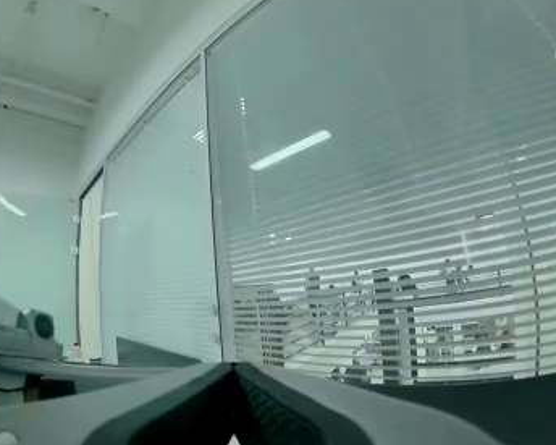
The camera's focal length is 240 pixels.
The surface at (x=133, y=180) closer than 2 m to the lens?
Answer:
yep
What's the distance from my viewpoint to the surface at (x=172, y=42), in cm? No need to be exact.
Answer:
129 cm
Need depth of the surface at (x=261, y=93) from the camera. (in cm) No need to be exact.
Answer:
81 cm
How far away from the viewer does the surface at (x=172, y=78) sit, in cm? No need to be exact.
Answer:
117 cm
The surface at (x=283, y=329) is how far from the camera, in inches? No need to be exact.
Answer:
25 in
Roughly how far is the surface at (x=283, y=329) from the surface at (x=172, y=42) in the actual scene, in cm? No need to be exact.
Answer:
174 cm
